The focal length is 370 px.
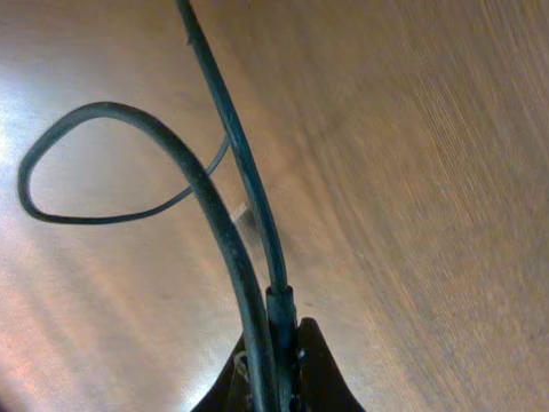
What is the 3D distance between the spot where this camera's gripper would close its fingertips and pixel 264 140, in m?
0.188

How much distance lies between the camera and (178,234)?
11.00 inches

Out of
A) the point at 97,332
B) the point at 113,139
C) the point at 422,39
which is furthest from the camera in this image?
the point at 97,332

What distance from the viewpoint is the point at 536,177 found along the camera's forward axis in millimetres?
262

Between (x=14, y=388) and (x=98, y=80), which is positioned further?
(x=14, y=388)

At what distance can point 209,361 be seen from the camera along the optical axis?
0.297 metres

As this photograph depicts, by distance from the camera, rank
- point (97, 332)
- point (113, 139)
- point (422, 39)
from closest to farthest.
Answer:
point (422, 39) < point (113, 139) < point (97, 332)

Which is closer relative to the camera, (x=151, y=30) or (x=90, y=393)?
(x=151, y=30)

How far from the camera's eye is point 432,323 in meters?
0.285

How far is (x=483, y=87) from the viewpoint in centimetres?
25.2

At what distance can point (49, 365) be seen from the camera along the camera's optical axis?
30.4 cm

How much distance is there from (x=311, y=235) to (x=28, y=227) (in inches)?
8.33

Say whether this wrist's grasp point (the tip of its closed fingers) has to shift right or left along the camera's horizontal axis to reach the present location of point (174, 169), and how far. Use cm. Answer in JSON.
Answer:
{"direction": "left", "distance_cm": 7.5}

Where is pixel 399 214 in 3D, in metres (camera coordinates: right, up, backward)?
(0.093, -0.006, -0.271)

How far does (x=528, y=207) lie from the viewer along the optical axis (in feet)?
0.872

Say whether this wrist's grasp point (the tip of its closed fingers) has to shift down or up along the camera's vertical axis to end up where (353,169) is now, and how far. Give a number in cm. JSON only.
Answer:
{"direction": "up", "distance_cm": 6.0}

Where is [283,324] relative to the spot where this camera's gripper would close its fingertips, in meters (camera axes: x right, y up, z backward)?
(-0.001, 0.006, 0.008)

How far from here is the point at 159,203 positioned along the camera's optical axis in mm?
276

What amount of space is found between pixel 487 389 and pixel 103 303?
1.037 ft

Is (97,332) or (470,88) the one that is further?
(97,332)

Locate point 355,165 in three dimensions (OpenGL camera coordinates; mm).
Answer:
(58, 29, -265)

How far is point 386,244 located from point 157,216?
0.561 feet

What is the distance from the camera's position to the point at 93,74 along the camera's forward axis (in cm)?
26.1

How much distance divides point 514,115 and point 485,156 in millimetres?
34

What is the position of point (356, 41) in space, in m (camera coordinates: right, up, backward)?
(0.056, 0.112, -0.251)

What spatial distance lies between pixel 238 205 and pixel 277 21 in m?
0.130

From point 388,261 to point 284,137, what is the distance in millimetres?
121
